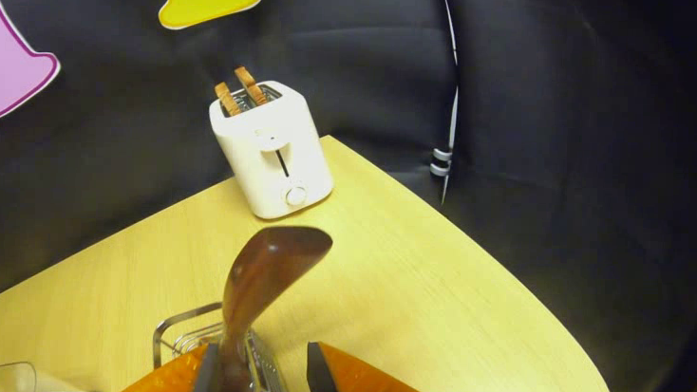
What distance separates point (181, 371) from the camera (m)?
0.092 meters.

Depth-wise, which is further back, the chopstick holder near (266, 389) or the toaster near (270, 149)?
The toaster.

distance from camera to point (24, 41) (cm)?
17.1 centimeters.

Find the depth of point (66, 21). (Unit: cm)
20.5 centimeters.

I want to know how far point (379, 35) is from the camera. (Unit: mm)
470 millimeters.

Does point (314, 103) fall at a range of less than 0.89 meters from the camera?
Yes.

